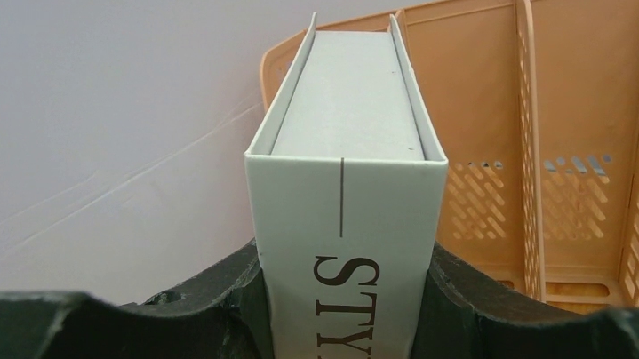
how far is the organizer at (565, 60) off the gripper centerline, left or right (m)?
right 0.16 m

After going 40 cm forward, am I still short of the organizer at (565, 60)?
no

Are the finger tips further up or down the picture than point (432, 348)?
up

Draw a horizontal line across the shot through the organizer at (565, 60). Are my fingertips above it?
no

